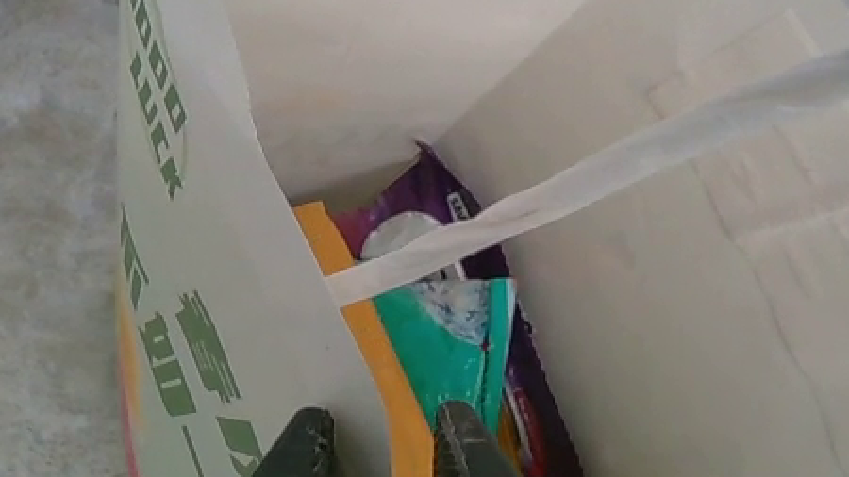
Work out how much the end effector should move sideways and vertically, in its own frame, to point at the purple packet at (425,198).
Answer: It's 0.6 inches to the right and 2.2 inches down in the gripper's frame.
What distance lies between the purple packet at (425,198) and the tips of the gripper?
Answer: 7.2 inches away.
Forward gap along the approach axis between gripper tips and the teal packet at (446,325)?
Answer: Estimated 4.8 inches.
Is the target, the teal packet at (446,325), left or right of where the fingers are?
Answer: Looks like right.
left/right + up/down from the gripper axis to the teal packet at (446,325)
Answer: To line the gripper up with the teal packet at (446,325) in its own frame, it should move 0.8 inches to the right and 3.0 inches down.
